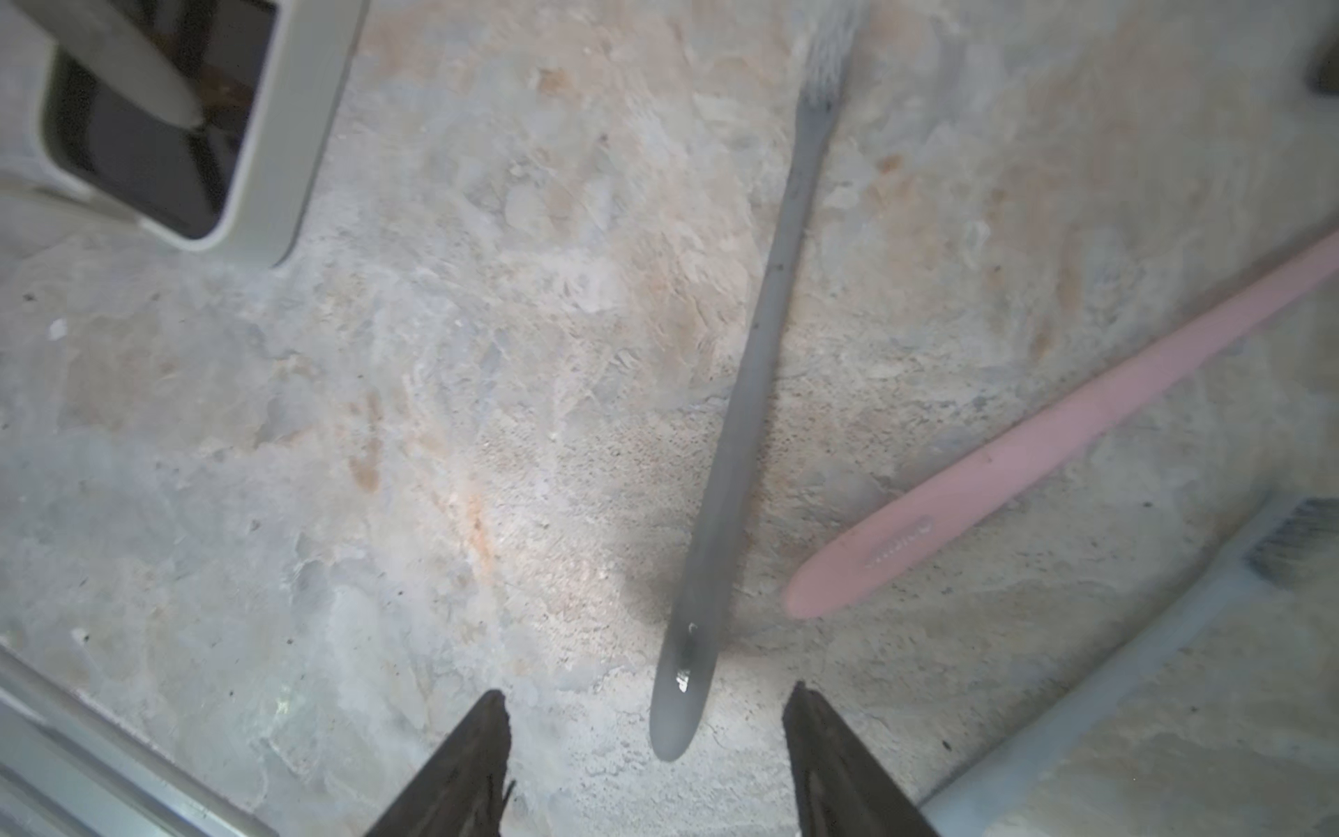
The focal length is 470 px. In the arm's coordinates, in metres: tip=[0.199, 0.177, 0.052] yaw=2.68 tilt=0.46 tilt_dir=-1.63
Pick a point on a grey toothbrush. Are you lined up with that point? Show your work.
Grey toothbrush: at (690, 649)
Where the gripper would land: (679, 624)
Gap right in the picture ≈ 0.003 m
Gap up in the picture ≈ -0.006 m
Picture right, in the arm's axes = (cos(yaw), sin(yaw)) = (cos(2.68), sin(2.68)) = (-0.895, 0.445)
Picture up, in the arm's axes = (-sin(yaw), cos(yaw)) = (-0.445, -0.895)
Move = gap right · picture right + gap up · picture up = 0.003 · (-0.895, 0.445) + (-0.006) · (-0.445, -0.895) = (0.000, 0.007) m
Target = tip + move = (0.199, 0.177) + (0.000, 0.007) = (0.199, 0.184) m
Length of the move = √(0.000² + 0.007²) = 0.007 m
Lined up (within 0.02 m)? 0.007 < 0.02, so yes
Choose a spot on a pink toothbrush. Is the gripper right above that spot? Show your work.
Pink toothbrush: at (899, 536)
Where the gripper would land: (679, 624)
Gap right in the picture ≈ 0.056 m
Gap up in the picture ≈ 0.028 m
Picture right, in the arm's axes = (cos(yaw), sin(yaw)) = (cos(2.68), sin(2.68)) = (-0.895, 0.445)
Picture up, in the arm's axes = (-sin(yaw), cos(yaw)) = (-0.445, -0.895)
Move = gap right · picture right + gap up · picture up = 0.056 · (-0.895, 0.445) + 0.028 · (-0.445, -0.895) = (-0.063, 0.000) m
Target = tip + move = (0.199, 0.177) + (-0.063, 0.000) = (0.136, 0.177) m
Length of the move = √((-0.063)² + 0.000²) = 0.063 m
Lined up (within 0.02 m)? 0.063 ≥ 0.02, so no
